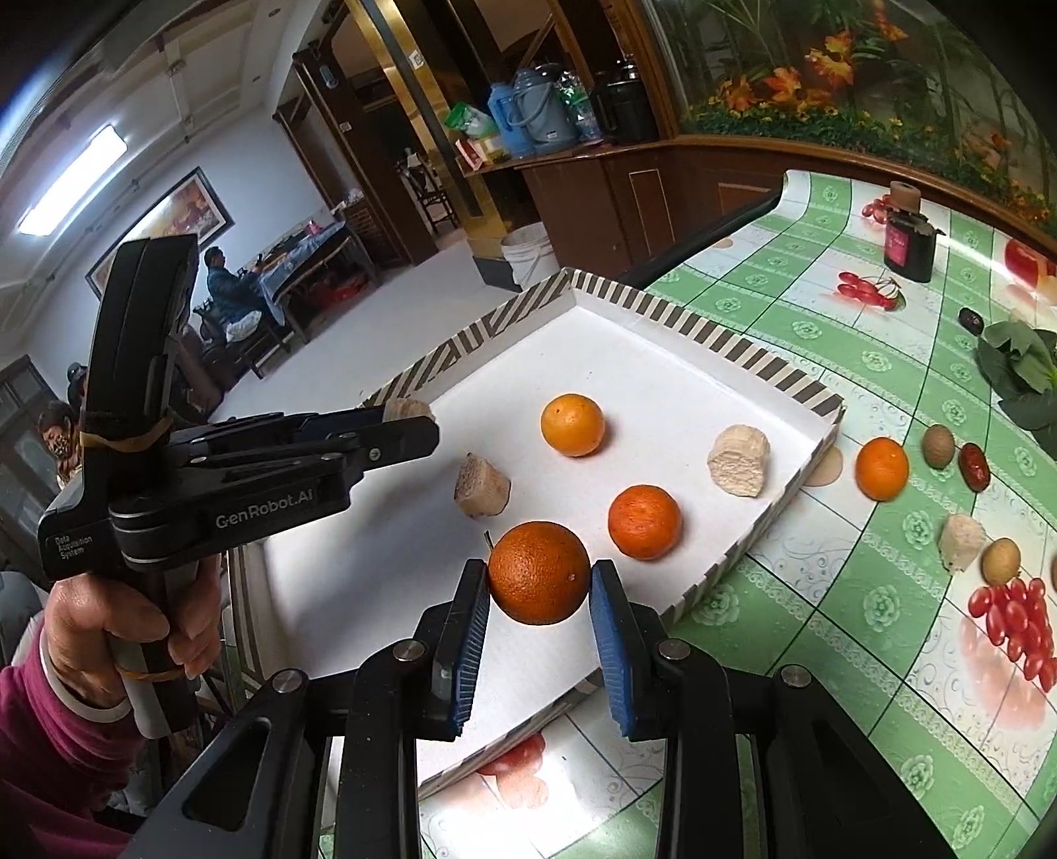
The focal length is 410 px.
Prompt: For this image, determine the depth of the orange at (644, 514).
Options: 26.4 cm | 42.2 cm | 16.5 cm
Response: 16.5 cm

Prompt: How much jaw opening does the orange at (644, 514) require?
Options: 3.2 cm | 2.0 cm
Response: 3.2 cm

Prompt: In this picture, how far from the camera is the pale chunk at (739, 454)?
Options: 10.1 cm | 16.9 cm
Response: 16.9 cm

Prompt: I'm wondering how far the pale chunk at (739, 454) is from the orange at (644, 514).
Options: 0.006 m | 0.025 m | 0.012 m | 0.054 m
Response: 0.054 m

